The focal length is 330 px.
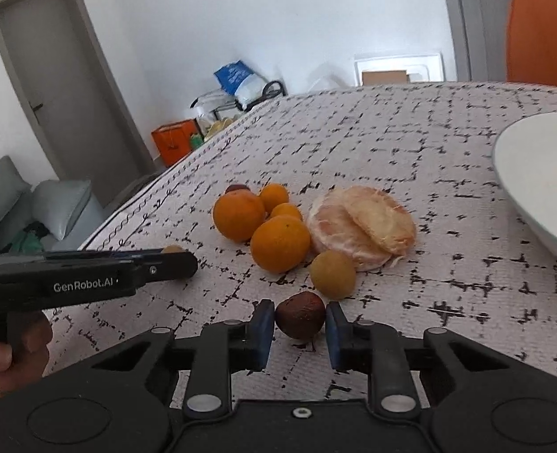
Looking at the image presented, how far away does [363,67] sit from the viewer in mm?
1547

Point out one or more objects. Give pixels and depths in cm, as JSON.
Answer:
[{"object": "dark brown-red fruit", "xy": [300, 313], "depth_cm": 13.6}]

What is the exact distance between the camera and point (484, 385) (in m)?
0.054

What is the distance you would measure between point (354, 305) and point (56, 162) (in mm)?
2572

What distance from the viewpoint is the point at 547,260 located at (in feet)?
0.477

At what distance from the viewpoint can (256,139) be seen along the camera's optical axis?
1.387 ft

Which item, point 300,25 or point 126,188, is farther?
point 126,188

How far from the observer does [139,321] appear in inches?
8.65

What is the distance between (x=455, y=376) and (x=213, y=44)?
7.366ft

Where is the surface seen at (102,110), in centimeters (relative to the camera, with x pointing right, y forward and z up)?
(-143.4, 228.6, 92.5)

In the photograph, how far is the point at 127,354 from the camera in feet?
0.257

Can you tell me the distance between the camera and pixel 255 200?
0.811ft

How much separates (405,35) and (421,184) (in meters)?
1.517

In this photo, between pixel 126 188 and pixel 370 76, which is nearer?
pixel 370 76

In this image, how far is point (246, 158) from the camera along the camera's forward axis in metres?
0.384

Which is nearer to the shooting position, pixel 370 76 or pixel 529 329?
pixel 529 329

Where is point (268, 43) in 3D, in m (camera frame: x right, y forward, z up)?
(-0.077, 1.737, 1.073)

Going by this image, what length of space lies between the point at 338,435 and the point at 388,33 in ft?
5.724
